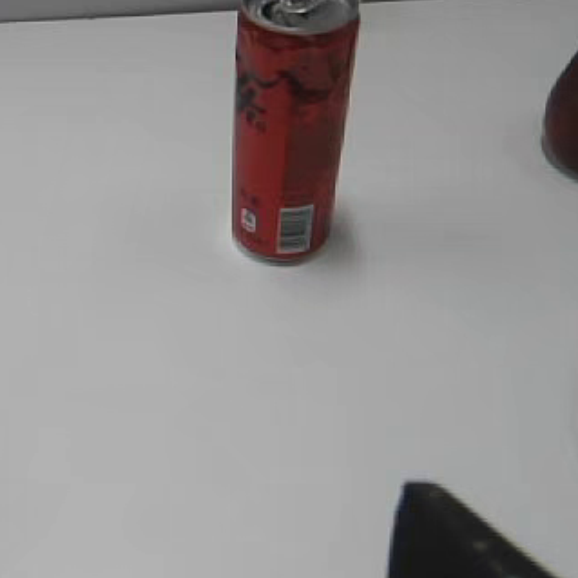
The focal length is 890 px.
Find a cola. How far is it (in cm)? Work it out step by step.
Pixel: (292, 118)
Opposite edges: (233, 99), (346, 115)
Apparent size = √((346 − 233)² + (115 − 99)²) = 114 px
Actual size ≈ 5.6 cm
Depth = focal length × actual size / apparent size = 890 × 5.6 / 114 = 43.7 cm
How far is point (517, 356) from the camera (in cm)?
44.7
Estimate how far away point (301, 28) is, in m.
0.395
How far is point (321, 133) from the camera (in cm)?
43.4
